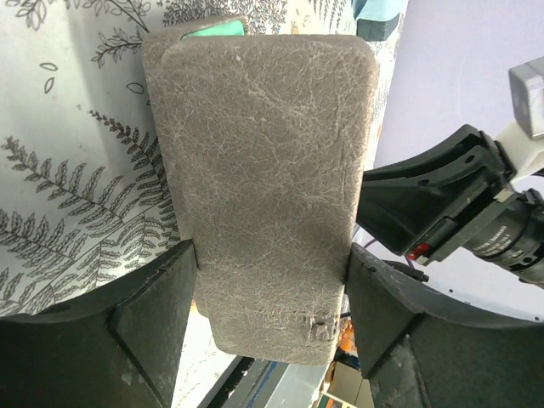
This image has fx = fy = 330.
Prompt: Estimate the distance between the camera and the spot at pixel (374, 308).
Response: 103 mm

Prompt: quick q: the spot at pixel (388, 105) under 1500 mm from the cam? (yes/no)
Response: yes

Prompt: closest to cam between the spot at pixel (223, 21) and the spot at pixel (232, 121)?
Response: the spot at pixel (232, 121)

Prompt: From the spot at pixel (342, 82), how far is the spot at pixel (29, 250)?
Response: 116 mm

Prompt: Quick one: depth of the spot at pixel (29, 250)?
Response: 110 mm

Prompt: In this picture, how far from the camera is the spot at pixel (342, 82)?
Response: 100 mm

Prompt: At what distance from the camera does the spot at pixel (195, 205) appear?
Response: 130 mm

